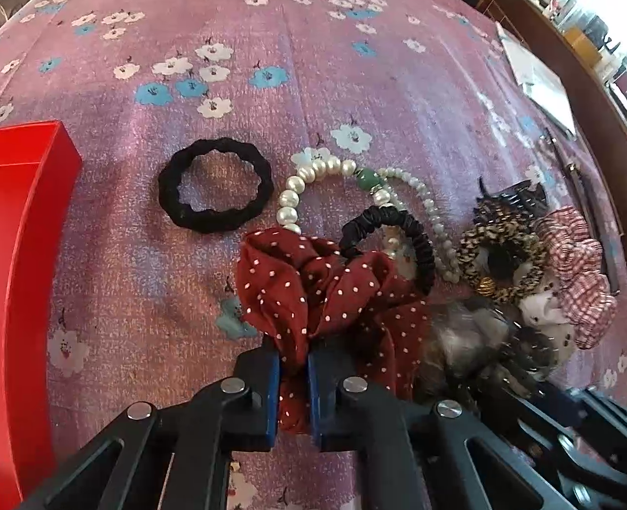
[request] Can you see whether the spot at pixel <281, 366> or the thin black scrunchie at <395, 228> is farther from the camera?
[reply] thin black scrunchie at <395, 228>
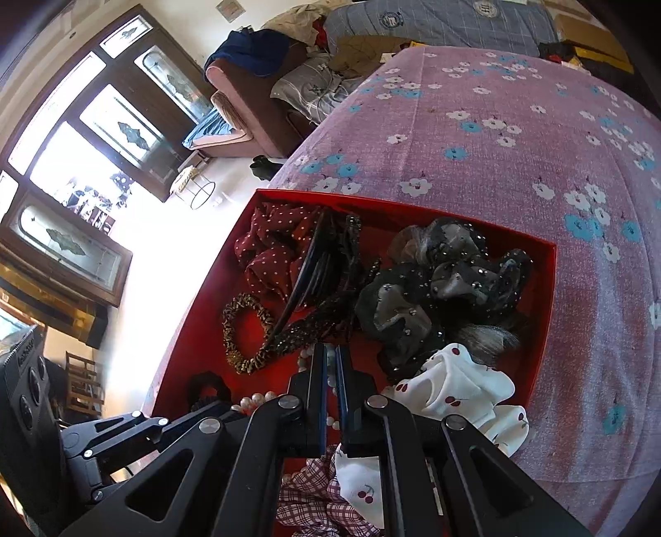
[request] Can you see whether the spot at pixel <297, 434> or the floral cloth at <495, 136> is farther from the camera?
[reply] floral cloth at <495, 136>
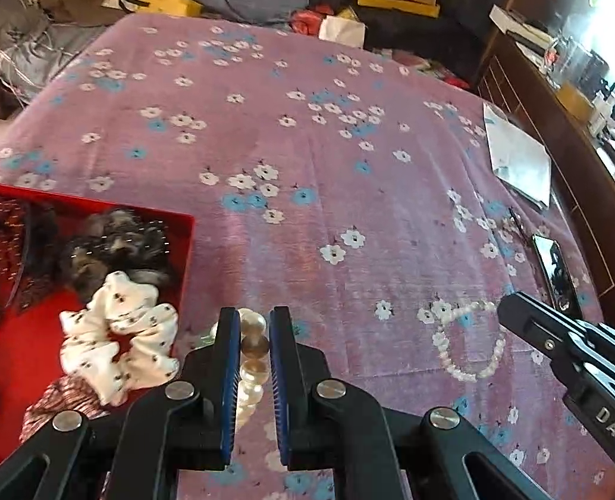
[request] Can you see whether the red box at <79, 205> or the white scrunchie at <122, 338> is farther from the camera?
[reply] red box
